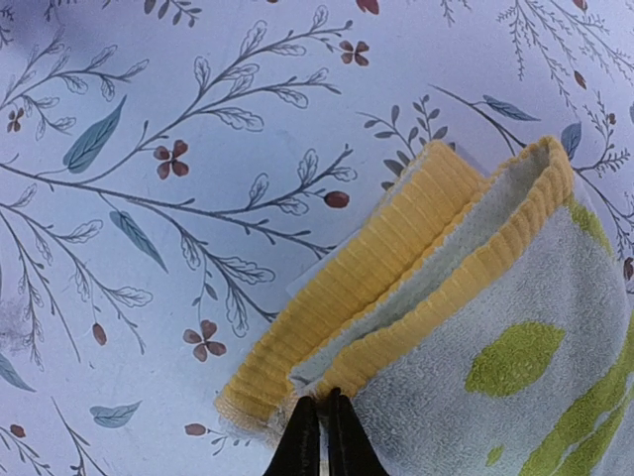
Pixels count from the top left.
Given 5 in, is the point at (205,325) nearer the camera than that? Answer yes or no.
Yes.
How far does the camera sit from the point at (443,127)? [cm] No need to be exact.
About 11 cm.
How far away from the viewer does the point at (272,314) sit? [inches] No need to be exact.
Roughly 4 in.
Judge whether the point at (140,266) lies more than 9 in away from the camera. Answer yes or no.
No.
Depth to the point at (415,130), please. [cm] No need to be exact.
That's 11 cm.
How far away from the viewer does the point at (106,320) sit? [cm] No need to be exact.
10 cm, roughly.
